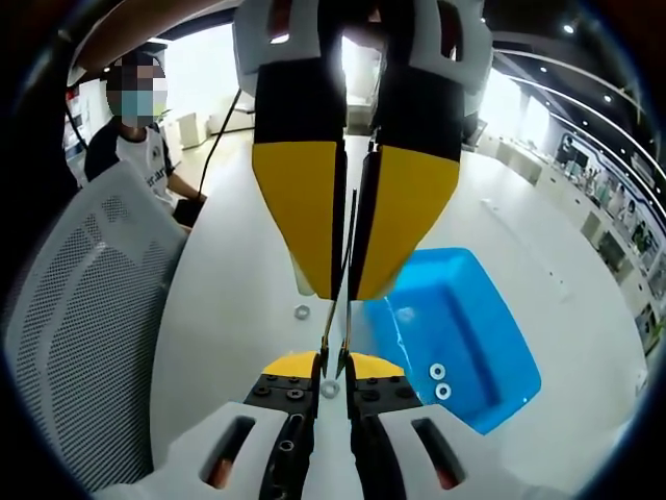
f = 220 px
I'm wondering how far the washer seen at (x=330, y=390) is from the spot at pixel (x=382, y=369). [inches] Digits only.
3.6
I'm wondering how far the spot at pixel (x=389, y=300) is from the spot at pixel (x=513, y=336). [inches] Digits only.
5.1
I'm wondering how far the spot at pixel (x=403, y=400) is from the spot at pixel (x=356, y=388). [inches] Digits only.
0.7
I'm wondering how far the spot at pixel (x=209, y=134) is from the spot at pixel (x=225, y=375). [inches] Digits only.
188.2
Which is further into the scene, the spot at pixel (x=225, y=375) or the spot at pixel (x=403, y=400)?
spot at pixel (x=225, y=375)
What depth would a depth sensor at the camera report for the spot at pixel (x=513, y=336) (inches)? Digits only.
5.3
